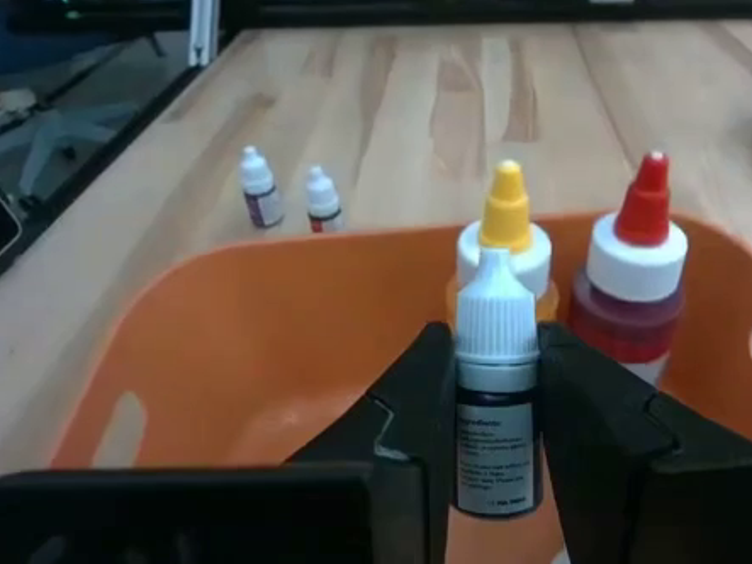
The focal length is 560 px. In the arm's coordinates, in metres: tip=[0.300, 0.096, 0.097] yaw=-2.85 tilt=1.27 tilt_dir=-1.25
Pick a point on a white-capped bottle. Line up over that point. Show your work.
White-capped bottle: at (498, 456)
Where the gripper would land: (506, 353)
Gap right in the image ≈ -0.002 m
Gap up in the image ≈ -0.021 m
Image right, in the arm's axes = (cos(yaw), sin(yaw)) = (cos(-2.85), sin(-2.85)) = (-0.958, -0.287)
Image up, in the arm's axes = (-sin(yaw), cos(yaw)) = (0.287, -0.958)
Move = gap right × image right + gap up × image up = -0.002 × (-0.958, -0.287) + (-0.021) × (0.287, -0.958) = (-0.004, 0.021) m
Goal = tip + move = (0.300, 0.096) + (-0.004, 0.021) = (0.296, 0.117) m
Distance to move = √((-0.004)² + 0.021²) = 0.021 m
Already lined up (within 0.02 m)? 0.021 ≥ 0.02, so no
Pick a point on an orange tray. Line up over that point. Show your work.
Orange tray: at (226, 366)
Where the gripper would land: (506, 353)
Gap right in the image ≈ -0.100 m
Gap up in the image ≈ 0.062 m, after correcting for the viewing angle (in raw pixels, the point is below the landing spot)
Image right, in the arm's axes = (cos(yaw), sin(yaw)) = (cos(-2.85), sin(-2.85)) = (-0.958, -0.287)
Image up, in the arm's axes = (-sin(yaw), cos(yaw)) = (0.287, -0.958)
Move = gap right × image right + gap up × image up = -0.100 × (-0.958, -0.287) + 0.062 × (0.287, -0.958) = (0.114, -0.031) m
Goal = tip + move = (0.300, 0.096) + (0.114, -0.031) = (0.414, 0.065) m
Distance to move = √(0.114² + (-0.031)²) = 0.118 m
Already lined up (within 0.02 m)? 0.118 ≥ 0.02, so no
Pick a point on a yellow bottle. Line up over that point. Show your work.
Yellow bottle: at (506, 230)
Where the gripper would land: (506, 353)
Gap right in the image ≈ 0.004 m
Gap up in the image ≈ 0.049 m
Image right, in the arm's axes = (cos(yaw), sin(yaw)) = (cos(-2.85), sin(-2.85)) = (-0.958, -0.287)
Image up, in the arm's axes = (-sin(yaw), cos(yaw)) = (0.287, -0.958)
Move = gap right × image right + gap up × image up = 0.004 × (-0.958, -0.287) + 0.049 × (0.287, -0.958) = (0.010, -0.048) m
Goal = tip + move = (0.300, 0.096) + (0.010, -0.048) = (0.310, 0.048) m
Distance to move = √(0.010² + (-0.048)²) = 0.049 m
Already lined up (within 0.02 m)? 0.049 ≥ 0.02, so no
